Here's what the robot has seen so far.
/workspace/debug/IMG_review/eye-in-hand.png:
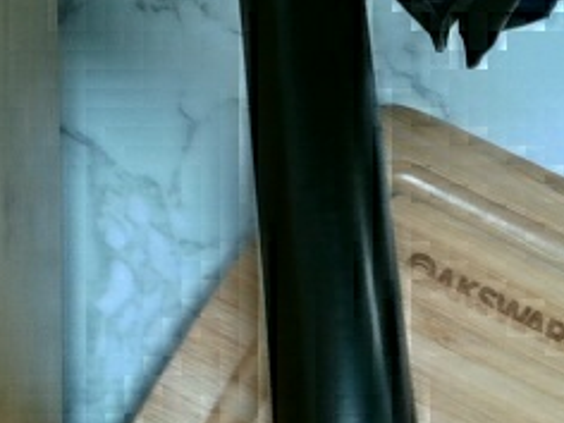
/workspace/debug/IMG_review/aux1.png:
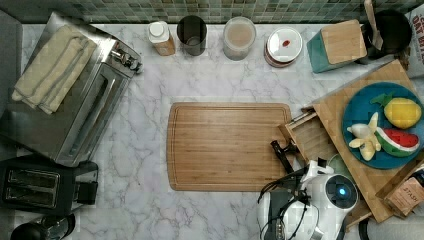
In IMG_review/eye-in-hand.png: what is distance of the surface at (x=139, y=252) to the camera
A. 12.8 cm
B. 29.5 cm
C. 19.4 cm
C.
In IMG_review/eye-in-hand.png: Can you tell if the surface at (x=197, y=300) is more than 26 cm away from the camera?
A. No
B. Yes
A.
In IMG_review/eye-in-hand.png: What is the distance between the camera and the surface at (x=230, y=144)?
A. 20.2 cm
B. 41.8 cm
A.
